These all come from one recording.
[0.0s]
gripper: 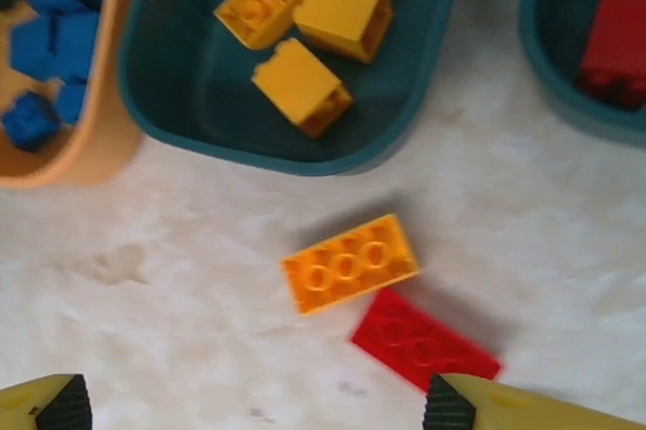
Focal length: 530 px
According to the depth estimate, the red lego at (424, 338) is 245 millimetres from the camera.
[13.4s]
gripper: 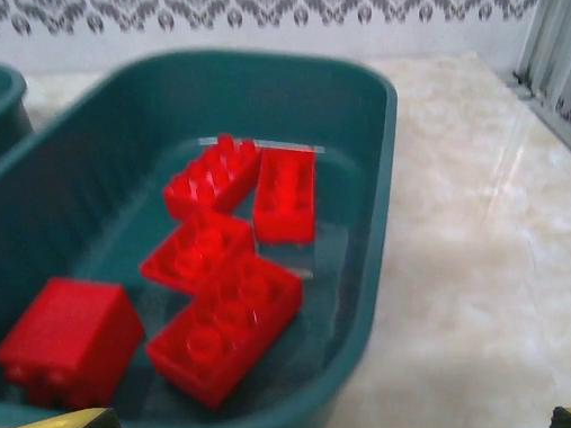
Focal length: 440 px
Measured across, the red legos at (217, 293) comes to 38 millimetres.
